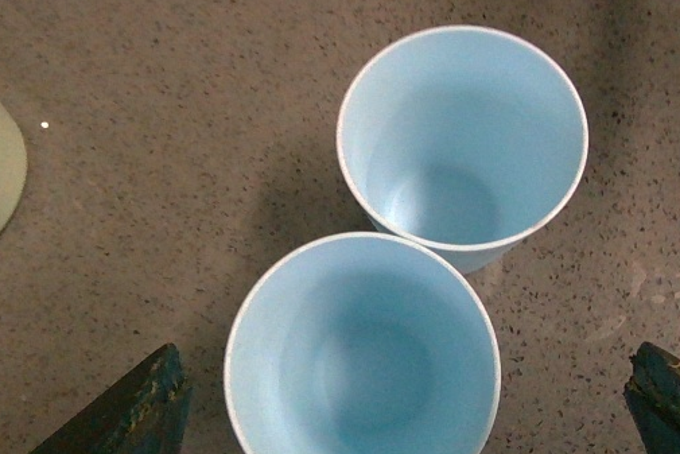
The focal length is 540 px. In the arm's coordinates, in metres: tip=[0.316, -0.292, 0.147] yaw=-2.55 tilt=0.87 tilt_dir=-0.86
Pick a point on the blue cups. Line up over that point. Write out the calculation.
Blue cups: pixel (364, 372)
Where the gripper would land: (408, 391)
Offset right in the picture ≈ -0.018 m
Offset up in the picture ≈ 0.007 m
Picture right, in the arm's axes = (cos(yaw), sin(yaw)) = (cos(-2.55), sin(-2.55)) = (-0.830, -0.558)
Picture up, in the arm's axes = (-sin(yaw), cos(yaw)) = (0.558, -0.830)
Move = offset right × picture right + offset up × picture up = -0.018 × (-0.830, -0.558) + 0.007 × (0.558, -0.830) = (0.019, 0.004) m
New position = tip + move = (0.316, -0.292) + (0.019, 0.004) = (0.335, -0.288) m
Distance to move = √(0.019² + 0.004²) = 0.019 m
Lined up before the move (within 0.02 m)? 0.019 < 0.02, so yes
